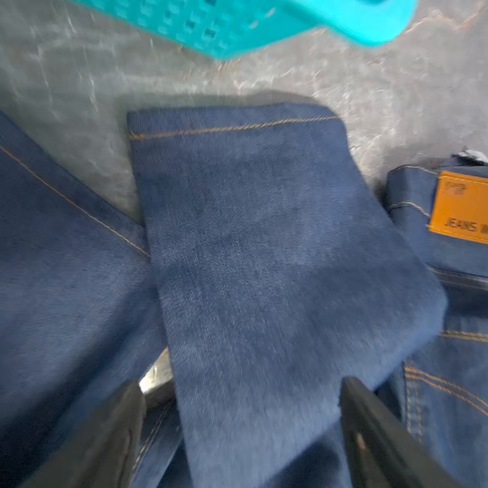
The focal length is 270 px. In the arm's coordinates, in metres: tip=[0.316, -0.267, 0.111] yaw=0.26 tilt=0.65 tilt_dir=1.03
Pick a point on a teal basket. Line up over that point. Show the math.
Teal basket: pixel (223, 27)
Where the gripper would land: (180, 343)
Error right in the image ≈ 0.018 m
Error up in the image ≈ 0.147 m
Image right, in the arm's axes = (cos(yaw), sin(yaw)) = (cos(0.26), sin(0.26)) = (0.966, 0.257)
Image up, in the arm's axes = (-sin(yaw), cos(yaw)) = (-0.257, 0.966)
Move = error right · image right + error up · image up = 0.018 · (0.966, 0.257) + 0.147 · (-0.257, 0.966) = (-0.020, 0.147) m
Target = tip + move = (0.316, -0.267) + (-0.020, 0.147) = (0.296, -0.120) m
Distance to move = √((-0.020)² + 0.147²) = 0.148 m
Lined up to begin with (within 0.02 m)? 0.148 ≥ 0.02, so no
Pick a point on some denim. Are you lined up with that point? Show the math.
Denim: pixel (299, 295)
Where the gripper would land: (180, 343)
Error right in the image ≈ 0.070 m
Error up in the image ≈ 0.018 m
Image right, in the arm's axes = (cos(yaw), sin(yaw)) = (cos(0.26), sin(0.26)) = (0.966, 0.257)
Image up, in the arm's axes = (-sin(yaw), cos(yaw)) = (-0.257, 0.966)
Move = error right · image right + error up · image up = 0.070 · (0.966, 0.257) + 0.018 · (-0.257, 0.966) = (0.063, 0.035) m
Target = tip + move = (0.316, -0.267) + (0.063, 0.035) = (0.379, -0.232) m
Distance to move = √(0.063² + 0.035²) = 0.072 m
Lined up (within 0.02 m)? 0.072 ≥ 0.02, so no
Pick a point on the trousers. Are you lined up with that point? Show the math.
Trousers: pixel (15, 300)
Where the gripper would land: (180, 343)
Error right in the image ≈ -0.074 m
Error up in the image ≈ 0.020 m
Image right, in the arm's axes = (cos(yaw), sin(yaw)) = (cos(0.26), sin(0.26)) = (0.966, 0.257)
Image up, in the arm's axes = (-sin(yaw), cos(yaw)) = (-0.257, 0.966)
Move = error right · image right + error up · image up = -0.074 · (0.966, 0.257) + 0.020 · (-0.257, 0.966) = (-0.077, 0.000) m
Target = tip + move = (0.316, -0.267) + (-0.077, 0.000) = (0.239, -0.267) m
Distance to move = √((-0.077)² + 0.000²) = 0.077 m
Lined up (within 0.02 m)? 0.077 ≥ 0.02, so no
